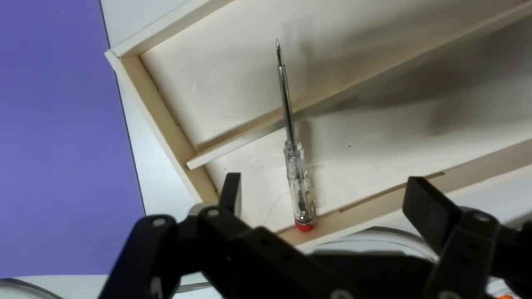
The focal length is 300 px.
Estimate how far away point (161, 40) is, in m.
0.20
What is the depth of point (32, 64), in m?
0.22
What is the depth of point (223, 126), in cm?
22.3
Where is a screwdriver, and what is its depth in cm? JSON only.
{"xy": [295, 163], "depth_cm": 20.2}
